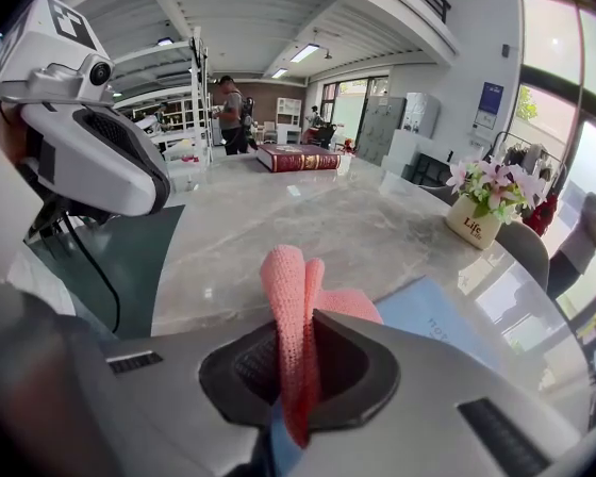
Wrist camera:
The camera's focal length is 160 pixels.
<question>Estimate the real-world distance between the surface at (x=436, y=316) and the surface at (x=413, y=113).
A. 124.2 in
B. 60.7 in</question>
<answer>A</answer>
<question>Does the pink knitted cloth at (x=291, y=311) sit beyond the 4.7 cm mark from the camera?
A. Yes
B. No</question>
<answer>A</answer>
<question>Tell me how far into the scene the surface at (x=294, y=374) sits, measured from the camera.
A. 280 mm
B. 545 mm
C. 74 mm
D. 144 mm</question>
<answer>C</answer>
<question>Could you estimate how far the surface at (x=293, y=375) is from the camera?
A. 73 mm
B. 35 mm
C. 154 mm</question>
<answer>A</answer>
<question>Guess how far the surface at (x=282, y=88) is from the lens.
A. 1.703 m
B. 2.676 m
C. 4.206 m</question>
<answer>C</answer>
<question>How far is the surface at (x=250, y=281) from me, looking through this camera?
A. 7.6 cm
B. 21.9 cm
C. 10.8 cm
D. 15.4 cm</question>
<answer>D</answer>
